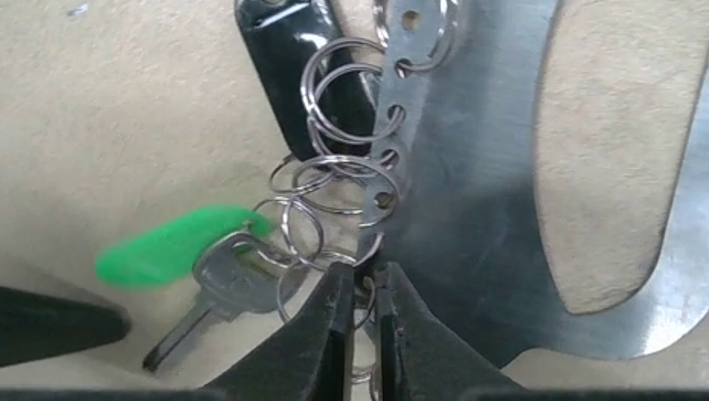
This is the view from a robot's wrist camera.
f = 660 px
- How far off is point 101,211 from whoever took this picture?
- 0.180 meters
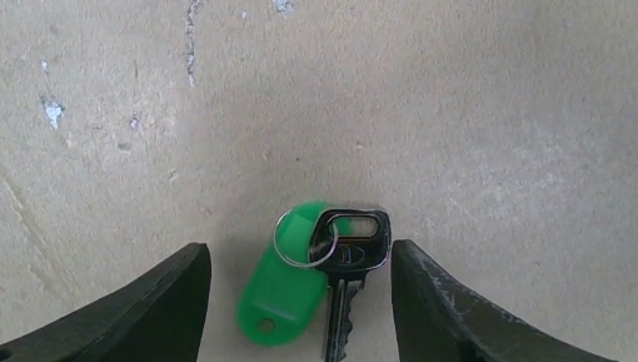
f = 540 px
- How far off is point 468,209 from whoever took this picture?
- 0.162 meters
